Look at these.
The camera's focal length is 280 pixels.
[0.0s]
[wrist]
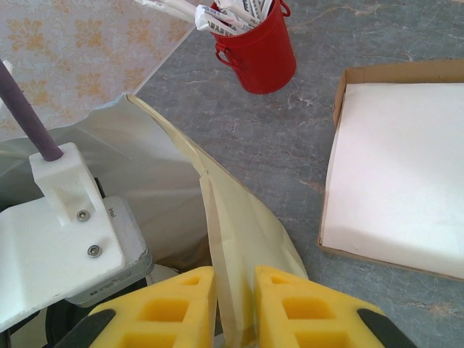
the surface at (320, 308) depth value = 6.9cm
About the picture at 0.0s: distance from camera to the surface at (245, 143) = 40.6cm
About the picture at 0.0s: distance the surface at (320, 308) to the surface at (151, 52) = 63.3cm
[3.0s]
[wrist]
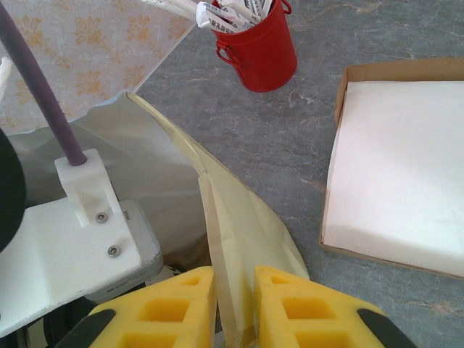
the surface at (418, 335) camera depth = 26.0cm
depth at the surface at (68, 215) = 13.8cm
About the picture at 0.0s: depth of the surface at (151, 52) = 59.7cm
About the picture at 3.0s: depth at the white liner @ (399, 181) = 28.5cm
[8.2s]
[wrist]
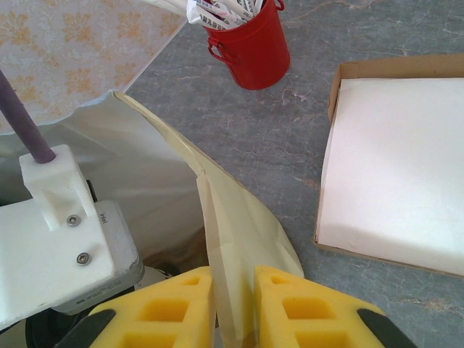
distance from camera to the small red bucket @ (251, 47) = 34.7cm
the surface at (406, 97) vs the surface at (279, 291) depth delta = 23.7cm
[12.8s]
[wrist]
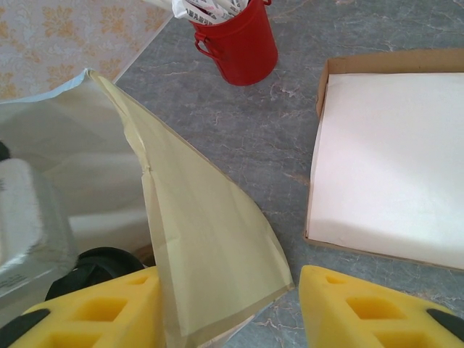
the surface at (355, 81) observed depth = 33.1cm
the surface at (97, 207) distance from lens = 21.8cm
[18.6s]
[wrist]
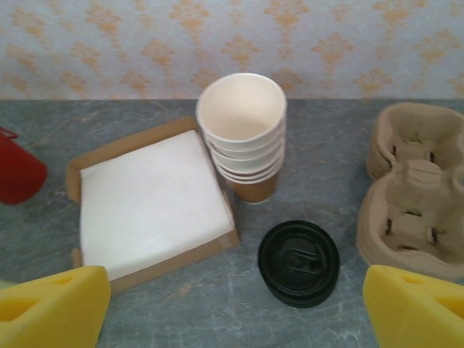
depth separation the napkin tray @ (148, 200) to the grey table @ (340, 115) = 7.2cm
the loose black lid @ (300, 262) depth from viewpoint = 32.9cm
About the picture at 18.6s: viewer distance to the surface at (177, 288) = 37.5cm
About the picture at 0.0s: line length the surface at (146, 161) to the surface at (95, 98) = 45.8cm
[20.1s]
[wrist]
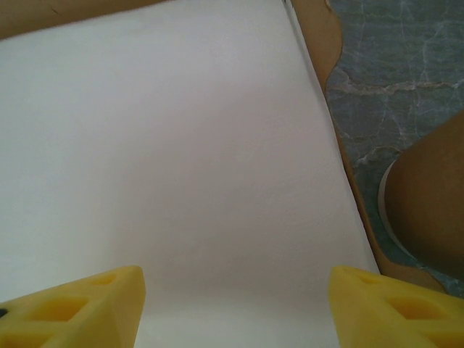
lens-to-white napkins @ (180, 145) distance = 12.1cm
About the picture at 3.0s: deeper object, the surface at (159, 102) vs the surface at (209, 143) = The surface at (159, 102)
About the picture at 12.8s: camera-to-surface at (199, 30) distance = 33.3cm
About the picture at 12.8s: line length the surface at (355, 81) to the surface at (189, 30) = 31.4cm
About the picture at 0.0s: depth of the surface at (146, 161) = 19.5cm
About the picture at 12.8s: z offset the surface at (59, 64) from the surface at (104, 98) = 37.7cm
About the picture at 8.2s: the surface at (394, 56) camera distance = 36.5cm
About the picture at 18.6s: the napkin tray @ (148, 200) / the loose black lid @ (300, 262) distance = 22.8cm
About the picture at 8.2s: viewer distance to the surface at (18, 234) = 12.0cm
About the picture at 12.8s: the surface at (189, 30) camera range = 49.9cm
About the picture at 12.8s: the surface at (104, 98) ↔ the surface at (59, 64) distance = 48.3cm
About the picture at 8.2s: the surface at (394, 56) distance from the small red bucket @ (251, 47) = 18.8cm
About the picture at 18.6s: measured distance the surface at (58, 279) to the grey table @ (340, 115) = 48.5cm
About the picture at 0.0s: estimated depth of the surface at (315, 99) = 39.2cm
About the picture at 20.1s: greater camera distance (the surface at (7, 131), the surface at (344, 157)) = The surface at (344, 157)
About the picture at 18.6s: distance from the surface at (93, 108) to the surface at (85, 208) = 25.2cm
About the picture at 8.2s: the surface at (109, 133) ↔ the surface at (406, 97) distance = 30.6cm
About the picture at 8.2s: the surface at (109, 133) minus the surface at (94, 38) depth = -35.8cm
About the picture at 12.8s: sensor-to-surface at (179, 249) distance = 9.7cm
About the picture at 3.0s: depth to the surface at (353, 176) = 30.2cm
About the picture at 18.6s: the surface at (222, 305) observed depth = 35.7cm
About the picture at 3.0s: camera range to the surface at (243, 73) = 40.0cm
